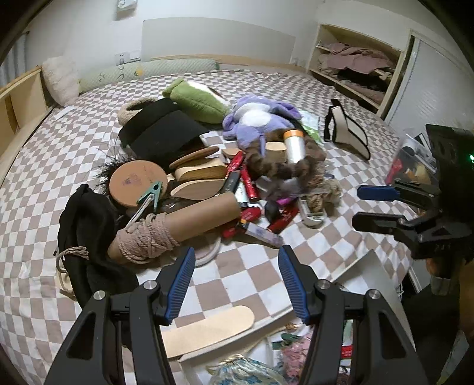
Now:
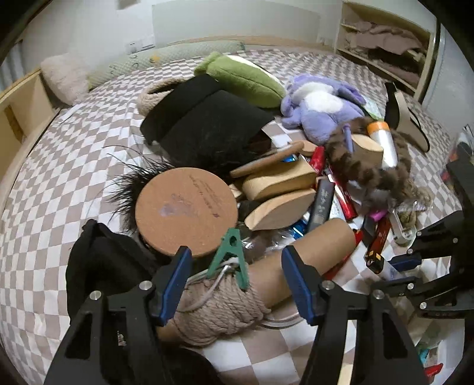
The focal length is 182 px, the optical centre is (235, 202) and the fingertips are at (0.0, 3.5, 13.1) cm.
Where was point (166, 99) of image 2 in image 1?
[137, 115]
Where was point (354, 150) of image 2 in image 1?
[265, 152]
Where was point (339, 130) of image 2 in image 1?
[257, 138]
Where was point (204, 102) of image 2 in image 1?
[161, 119]
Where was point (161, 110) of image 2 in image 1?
[133, 123]
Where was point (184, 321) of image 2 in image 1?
[124, 237]
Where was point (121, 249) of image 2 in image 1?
[99, 200]
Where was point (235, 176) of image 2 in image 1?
[171, 168]
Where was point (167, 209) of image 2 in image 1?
[127, 181]
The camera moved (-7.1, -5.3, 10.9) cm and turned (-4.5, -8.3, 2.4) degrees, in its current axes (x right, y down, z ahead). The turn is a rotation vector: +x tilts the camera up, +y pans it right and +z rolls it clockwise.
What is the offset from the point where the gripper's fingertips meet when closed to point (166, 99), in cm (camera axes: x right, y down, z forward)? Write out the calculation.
Match in image 1: (137, 115)
Lens distortion: too large to triangulate
Depth by eye ≈ 22.6 cm
Right of the camera ≈ -10.4 cm
Down from the camera ≈ -15.5 cm
Offset = (right, down, depth) − fingertips = (-10.4, -15.5, 22.6) − (0.0, 3.5, 13.1) = (-10.4, -19.0, 9.5) cm
Between the fingers? no
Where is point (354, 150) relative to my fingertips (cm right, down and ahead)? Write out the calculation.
Match in image 1: (265, 152)
Lens distortion: too large to triangulate
Depth by eye ≈ 20.6 cm
Right of the camera ≈ 16.6 cm
Down from the camera ≈ -7.3 cm
Offset = (right, down, depth) − fingertips = (16.6, -7.3, 20.6) − (0.0, 3.5, 13.1) = (16.6, -10.8, 7.5) cm
Between the fingers? no
